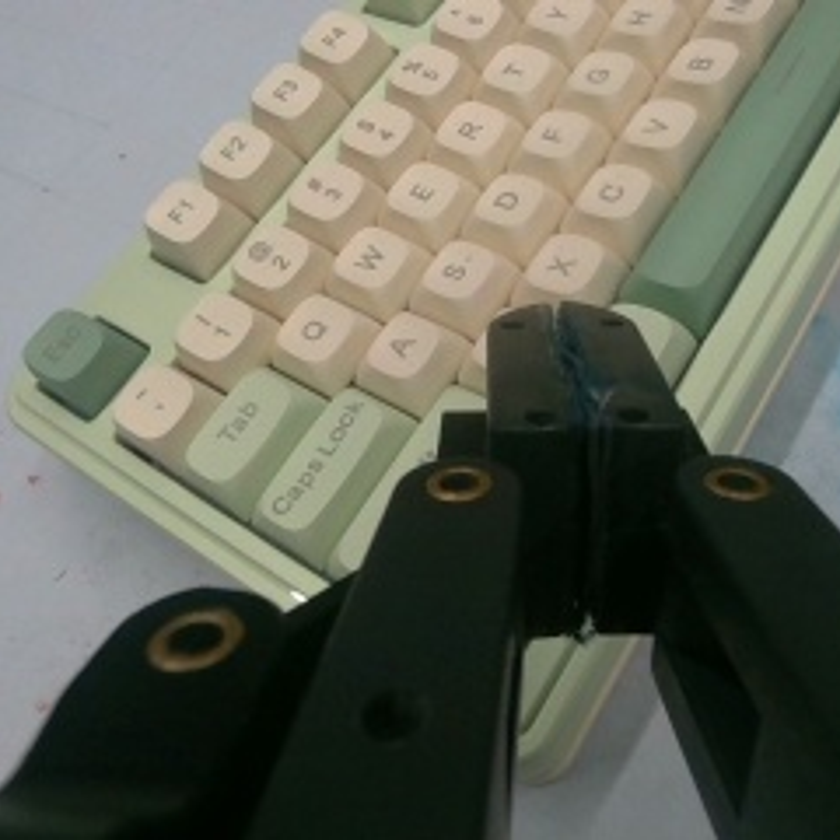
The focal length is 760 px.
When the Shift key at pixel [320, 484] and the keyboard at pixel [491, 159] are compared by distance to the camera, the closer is the Shift key.
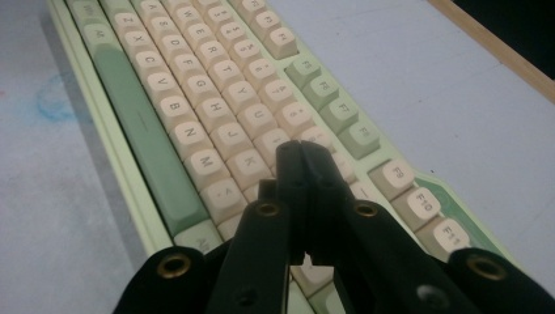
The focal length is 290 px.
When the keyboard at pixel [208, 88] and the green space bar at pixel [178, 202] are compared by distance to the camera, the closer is the green space bar.
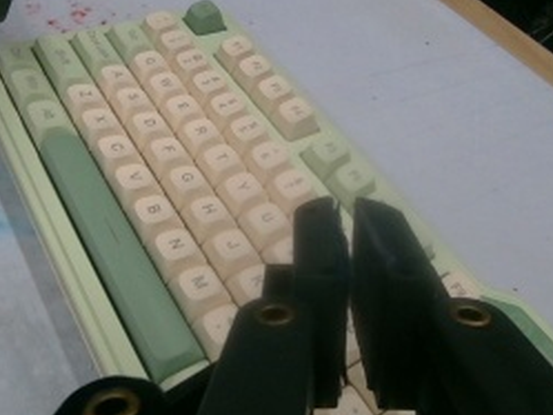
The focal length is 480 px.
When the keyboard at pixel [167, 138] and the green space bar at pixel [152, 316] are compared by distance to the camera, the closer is the green space bar.
